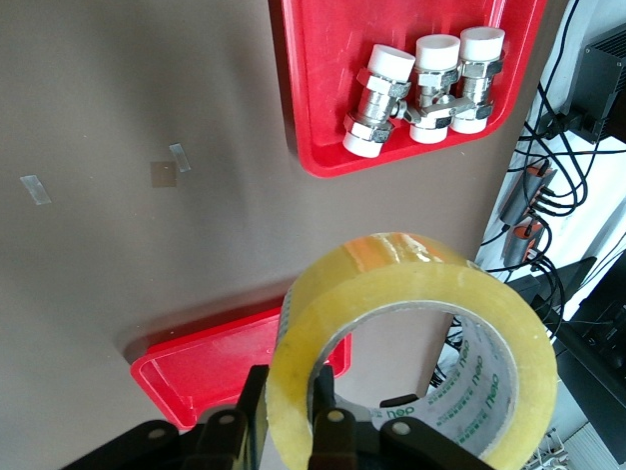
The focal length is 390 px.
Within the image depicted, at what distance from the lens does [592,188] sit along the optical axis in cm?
65.3

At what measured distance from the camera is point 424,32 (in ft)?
1.246

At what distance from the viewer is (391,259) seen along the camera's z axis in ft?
0.462

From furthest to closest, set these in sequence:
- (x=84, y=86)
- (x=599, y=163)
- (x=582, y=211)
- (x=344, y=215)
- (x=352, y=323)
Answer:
1. (x=582, y=211)
2. (x=599, y=163)
3. (x=344, y=215)
4. (x=84, y=86)
5. (x=352, y=323)

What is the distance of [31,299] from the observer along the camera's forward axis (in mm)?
437

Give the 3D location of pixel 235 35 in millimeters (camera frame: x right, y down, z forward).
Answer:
(-66, -169, 330)

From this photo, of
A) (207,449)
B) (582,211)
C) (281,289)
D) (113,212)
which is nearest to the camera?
(207,449)

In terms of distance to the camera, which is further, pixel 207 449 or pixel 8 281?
pixel 8 281

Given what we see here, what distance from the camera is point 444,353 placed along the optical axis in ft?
3.033

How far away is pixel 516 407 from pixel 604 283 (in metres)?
1.007

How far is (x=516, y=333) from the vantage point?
141 millimetres

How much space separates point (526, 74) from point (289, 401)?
0.482 meters

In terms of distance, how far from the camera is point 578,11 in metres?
0.436

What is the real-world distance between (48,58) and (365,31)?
266 millimetres

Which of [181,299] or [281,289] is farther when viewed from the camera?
[281,289]

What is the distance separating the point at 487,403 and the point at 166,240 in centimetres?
37.8

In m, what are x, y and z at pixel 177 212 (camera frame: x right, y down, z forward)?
(-0.149, -0.025, 0.426)

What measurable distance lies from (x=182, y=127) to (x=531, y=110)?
43.9 centimetres

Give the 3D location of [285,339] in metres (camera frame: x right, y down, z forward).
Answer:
(-0.010, 0.037, 0.138)

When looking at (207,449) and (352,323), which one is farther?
(352,323)

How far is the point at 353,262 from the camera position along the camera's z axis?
150mm

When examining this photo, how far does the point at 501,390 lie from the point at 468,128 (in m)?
0.340

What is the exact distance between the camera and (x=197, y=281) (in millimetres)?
504
